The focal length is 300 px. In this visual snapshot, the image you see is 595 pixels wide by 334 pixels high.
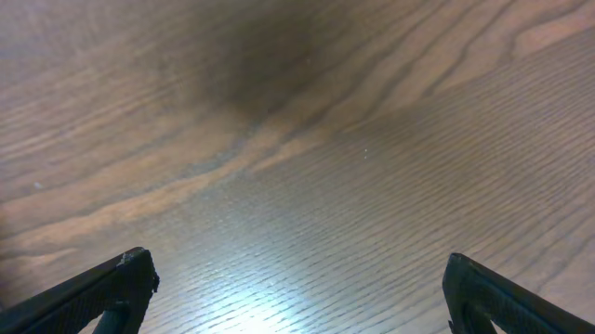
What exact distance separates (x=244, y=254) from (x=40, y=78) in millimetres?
200

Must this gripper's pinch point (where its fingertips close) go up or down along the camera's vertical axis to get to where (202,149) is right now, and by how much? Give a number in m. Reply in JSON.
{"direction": "up", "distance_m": 0.047}

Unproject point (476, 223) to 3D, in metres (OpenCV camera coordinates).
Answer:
(0.138, 0.044, 0.228)

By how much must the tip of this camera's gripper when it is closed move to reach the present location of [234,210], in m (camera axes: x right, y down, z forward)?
(-0.044, -0.002, 0.128)

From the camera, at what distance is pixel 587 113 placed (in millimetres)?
233

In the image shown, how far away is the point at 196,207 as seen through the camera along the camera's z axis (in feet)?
0.727

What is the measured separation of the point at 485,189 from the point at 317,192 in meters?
0.129

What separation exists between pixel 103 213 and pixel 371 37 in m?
0.239

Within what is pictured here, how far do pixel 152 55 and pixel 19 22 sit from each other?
10.0 cm

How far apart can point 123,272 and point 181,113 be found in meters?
0.162

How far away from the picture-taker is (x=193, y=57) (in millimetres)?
224

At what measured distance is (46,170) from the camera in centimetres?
21.9

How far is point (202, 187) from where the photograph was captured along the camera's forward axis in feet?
0.729

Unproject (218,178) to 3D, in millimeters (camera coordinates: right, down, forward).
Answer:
(-57, 9, 223)

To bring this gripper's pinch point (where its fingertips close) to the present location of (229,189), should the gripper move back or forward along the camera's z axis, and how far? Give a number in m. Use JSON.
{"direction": "forward", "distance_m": 0.128}

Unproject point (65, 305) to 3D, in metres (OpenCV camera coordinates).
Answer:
(-0.047, 0.029, 0.062)

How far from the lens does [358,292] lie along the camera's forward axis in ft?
0.734

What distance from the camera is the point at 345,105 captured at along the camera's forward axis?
22.7 centimetres

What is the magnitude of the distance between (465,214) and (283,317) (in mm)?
157

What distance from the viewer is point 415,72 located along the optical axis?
229 millimetres

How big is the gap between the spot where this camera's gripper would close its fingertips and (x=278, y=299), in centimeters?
14.3

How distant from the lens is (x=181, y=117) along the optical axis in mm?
223
